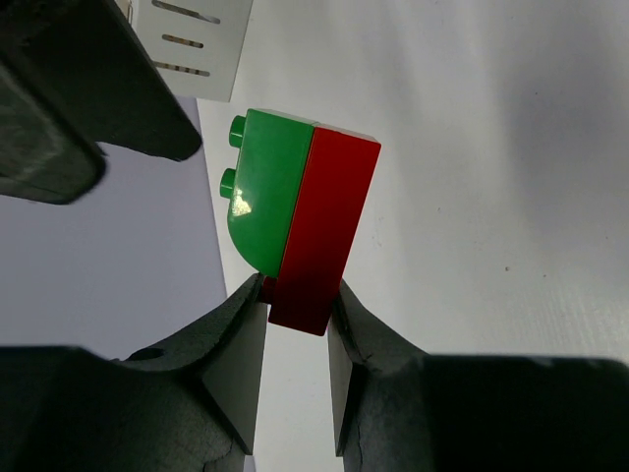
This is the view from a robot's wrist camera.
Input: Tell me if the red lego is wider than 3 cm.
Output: No.
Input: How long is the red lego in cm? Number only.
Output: 6.2
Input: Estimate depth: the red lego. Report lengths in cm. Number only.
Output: 10.8
